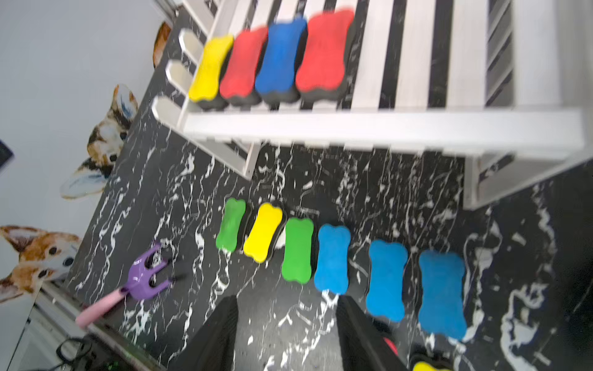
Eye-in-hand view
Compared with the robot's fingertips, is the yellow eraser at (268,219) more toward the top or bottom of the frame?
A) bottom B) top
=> B
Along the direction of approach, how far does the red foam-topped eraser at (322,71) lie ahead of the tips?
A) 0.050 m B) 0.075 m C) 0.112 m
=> C
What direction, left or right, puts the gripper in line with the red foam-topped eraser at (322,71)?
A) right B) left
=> A
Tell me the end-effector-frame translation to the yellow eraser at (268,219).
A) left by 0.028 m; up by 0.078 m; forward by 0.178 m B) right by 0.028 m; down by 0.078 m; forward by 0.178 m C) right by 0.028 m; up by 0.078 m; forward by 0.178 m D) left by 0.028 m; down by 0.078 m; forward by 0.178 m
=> D
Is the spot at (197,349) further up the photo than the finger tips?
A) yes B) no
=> B
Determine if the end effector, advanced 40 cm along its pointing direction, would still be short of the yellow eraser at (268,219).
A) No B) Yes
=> A
